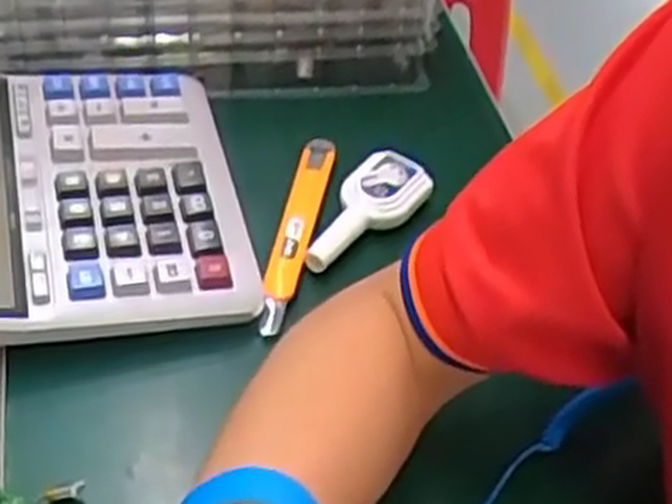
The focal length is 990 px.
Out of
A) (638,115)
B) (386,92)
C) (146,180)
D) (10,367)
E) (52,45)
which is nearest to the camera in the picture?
(638,115)

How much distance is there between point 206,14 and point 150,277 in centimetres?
18.0

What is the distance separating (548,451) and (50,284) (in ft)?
0.78

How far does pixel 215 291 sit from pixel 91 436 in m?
0.09

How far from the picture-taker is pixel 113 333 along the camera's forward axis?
460mm

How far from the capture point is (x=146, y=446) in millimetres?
446

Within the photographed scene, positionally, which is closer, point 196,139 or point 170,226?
point 170,226

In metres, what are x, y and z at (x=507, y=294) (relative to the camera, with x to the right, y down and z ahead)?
(0.059, 0.015, 0.344)

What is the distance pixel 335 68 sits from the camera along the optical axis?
60.7 centimetres

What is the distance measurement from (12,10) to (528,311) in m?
0.36

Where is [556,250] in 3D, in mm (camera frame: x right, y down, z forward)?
(74, -1, 336)

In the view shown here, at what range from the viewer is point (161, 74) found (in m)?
0.58

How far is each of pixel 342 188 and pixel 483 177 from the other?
179 millimetres

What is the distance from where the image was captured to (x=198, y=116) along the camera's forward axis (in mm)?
554

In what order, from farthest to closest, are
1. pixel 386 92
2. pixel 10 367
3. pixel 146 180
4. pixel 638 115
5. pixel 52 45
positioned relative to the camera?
1. pixel 386 92
2. pixel 52 45
3. pixel 146 180
4. pixel 10 367
5. pixel 638 115

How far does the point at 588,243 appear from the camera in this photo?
0.33 m

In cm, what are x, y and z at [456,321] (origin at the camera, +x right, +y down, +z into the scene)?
(4.3, 2.5, 36.0)

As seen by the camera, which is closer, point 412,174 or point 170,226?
point 170,226

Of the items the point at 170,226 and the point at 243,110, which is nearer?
the point at 170,226

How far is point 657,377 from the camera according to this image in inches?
13.59

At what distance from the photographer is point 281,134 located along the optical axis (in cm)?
63.0

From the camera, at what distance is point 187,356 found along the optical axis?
47.5cm

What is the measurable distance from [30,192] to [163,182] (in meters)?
0.07
